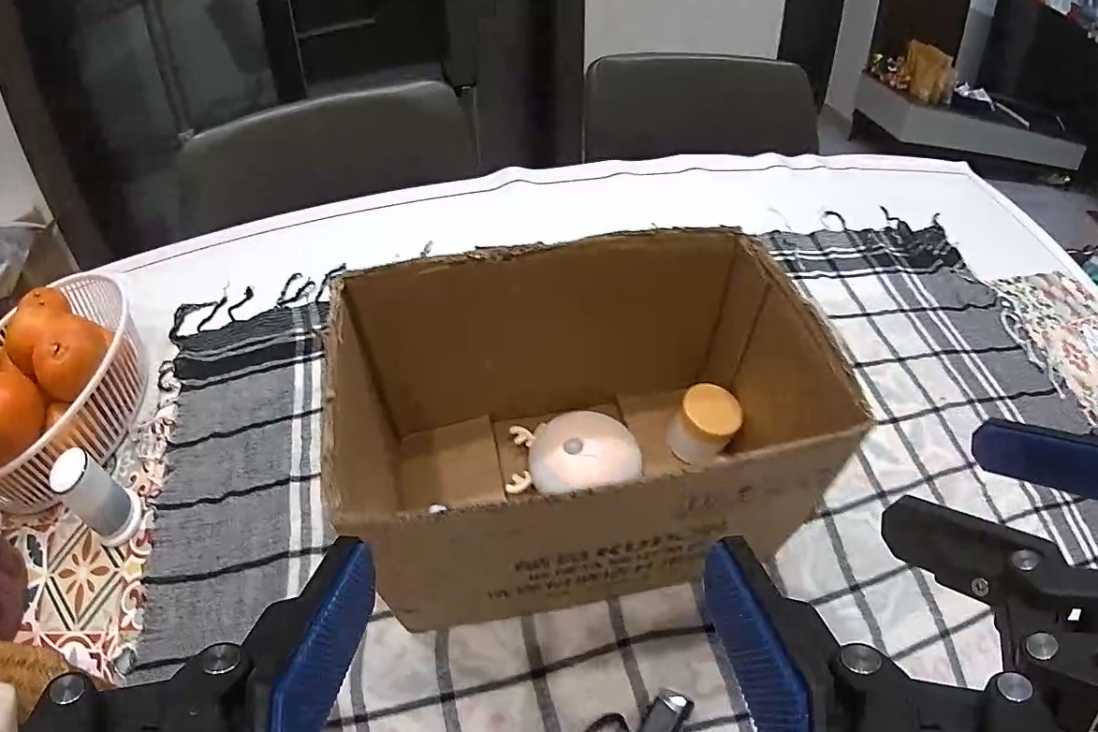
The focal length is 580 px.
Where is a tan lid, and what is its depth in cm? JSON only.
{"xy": [710, 409], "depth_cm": 34.8}
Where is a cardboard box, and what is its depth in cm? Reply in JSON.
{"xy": [449, 350], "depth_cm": 33.6}
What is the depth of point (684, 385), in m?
0.41
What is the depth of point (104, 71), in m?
1.02
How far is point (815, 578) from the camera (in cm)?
32.5
